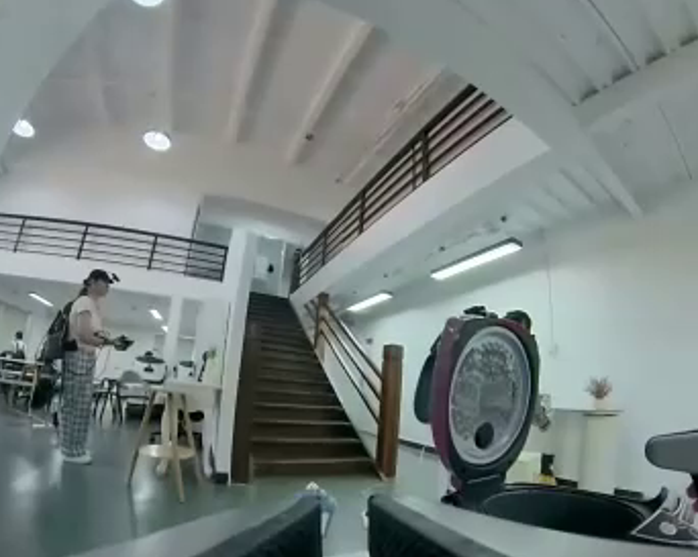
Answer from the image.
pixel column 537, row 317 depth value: 9 feet
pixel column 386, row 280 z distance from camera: 15 feet
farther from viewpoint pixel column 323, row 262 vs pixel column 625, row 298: pixel column 323, row 262
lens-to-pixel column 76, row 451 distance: 6 feet
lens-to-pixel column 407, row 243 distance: 11 feet
